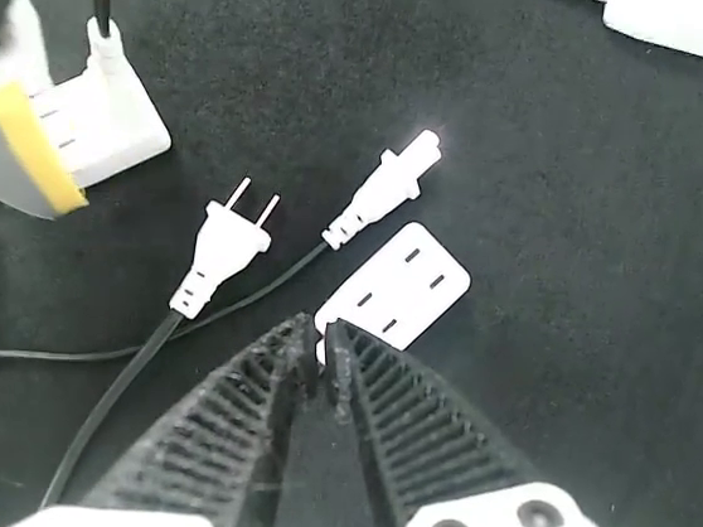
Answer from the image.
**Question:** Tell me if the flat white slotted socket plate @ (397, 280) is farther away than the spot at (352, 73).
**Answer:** No

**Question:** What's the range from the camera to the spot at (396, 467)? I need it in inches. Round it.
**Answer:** 4 inches

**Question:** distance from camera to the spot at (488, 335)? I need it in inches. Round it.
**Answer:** 8 inches

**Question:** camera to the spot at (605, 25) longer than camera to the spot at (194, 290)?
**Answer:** Yes

